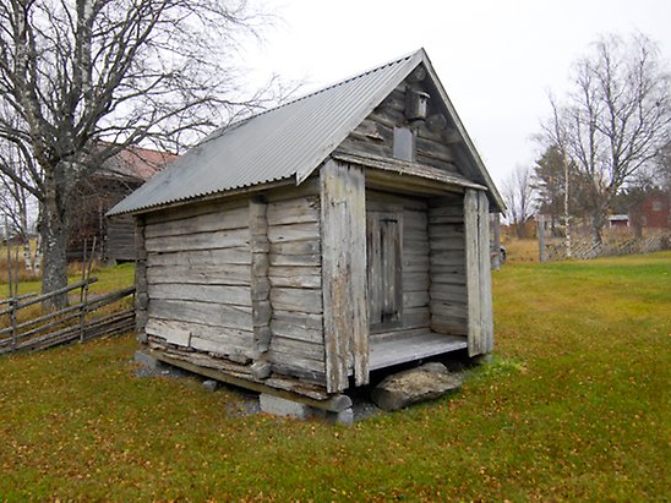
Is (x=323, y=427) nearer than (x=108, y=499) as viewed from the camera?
No

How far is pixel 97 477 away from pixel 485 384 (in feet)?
19.4

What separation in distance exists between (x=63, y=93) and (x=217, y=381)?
945cm

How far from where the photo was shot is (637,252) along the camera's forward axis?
34.2 metres

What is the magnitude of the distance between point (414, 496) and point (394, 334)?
14.0ft

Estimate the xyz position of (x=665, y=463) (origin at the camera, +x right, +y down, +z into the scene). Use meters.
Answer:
(3.57, 2.29, 5.15)

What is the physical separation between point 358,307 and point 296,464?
212 centimetres

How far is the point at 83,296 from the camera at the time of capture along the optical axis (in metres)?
12.3

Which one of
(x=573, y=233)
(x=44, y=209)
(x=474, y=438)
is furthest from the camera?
(x=573, y=233)

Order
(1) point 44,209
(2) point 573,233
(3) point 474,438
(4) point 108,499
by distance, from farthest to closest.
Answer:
(2) point 573,233
(1) point 44,209
(3) point 474,438
(4) point 108,499

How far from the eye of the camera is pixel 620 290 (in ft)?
55.0

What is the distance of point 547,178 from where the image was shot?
47495 millimetres

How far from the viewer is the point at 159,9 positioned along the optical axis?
12.8 m

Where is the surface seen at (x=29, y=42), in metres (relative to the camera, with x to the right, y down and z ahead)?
(-8.05, -5.52, 12.01)

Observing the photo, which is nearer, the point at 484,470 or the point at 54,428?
the point at 484,470

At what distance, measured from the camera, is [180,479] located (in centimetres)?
478

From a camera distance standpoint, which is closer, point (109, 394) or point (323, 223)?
point (323, 223)

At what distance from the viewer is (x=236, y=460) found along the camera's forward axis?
16.9 ft

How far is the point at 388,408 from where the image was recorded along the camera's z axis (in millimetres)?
6722

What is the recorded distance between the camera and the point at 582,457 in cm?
532

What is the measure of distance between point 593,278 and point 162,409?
18425mm

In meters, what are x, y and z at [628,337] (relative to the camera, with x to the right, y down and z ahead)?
(6.79, 1.99, 10.99)

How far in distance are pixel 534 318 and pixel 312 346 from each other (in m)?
9.45
